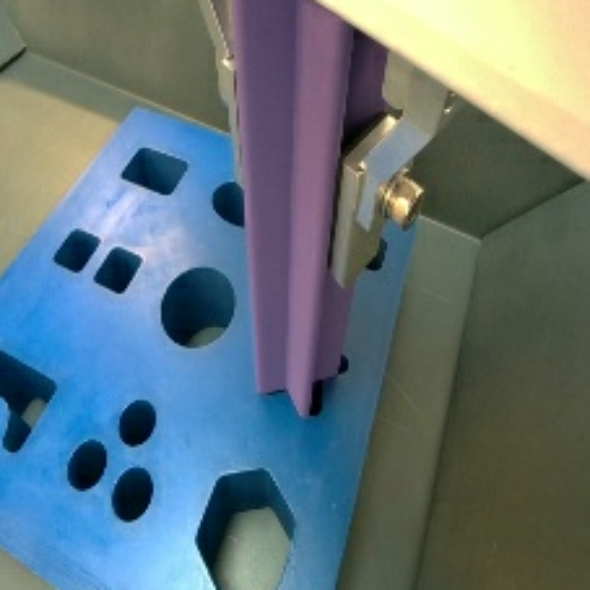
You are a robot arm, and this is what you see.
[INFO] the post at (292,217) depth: 14 centimetres
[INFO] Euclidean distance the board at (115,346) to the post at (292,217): 14 centimetres
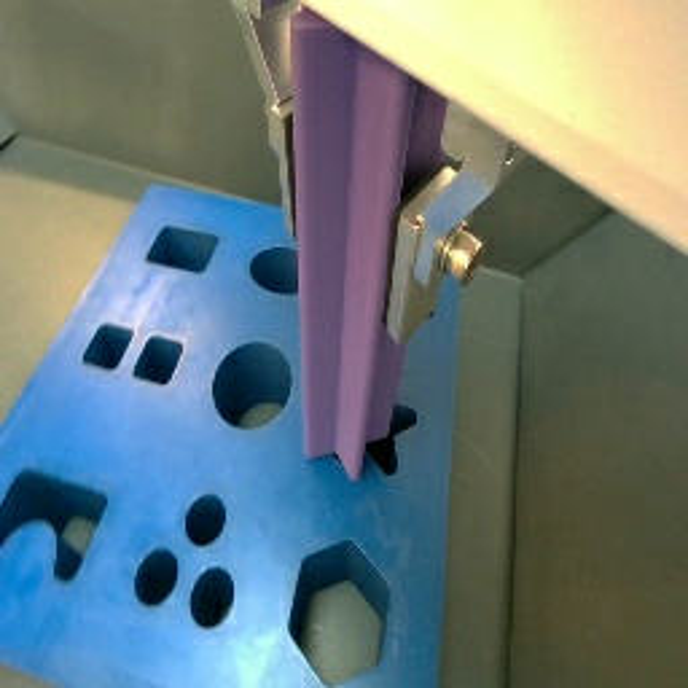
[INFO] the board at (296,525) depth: 19 centimetres
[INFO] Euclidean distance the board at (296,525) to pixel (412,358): 10 centimetres
